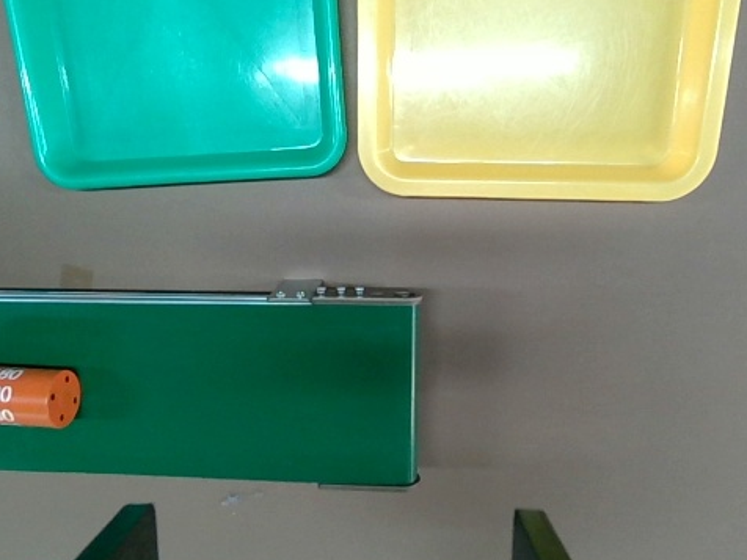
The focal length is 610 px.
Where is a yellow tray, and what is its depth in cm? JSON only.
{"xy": [545, 61], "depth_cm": 45.9}
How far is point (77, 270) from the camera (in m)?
0.534
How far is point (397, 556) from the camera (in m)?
0.585
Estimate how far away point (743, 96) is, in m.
0.455
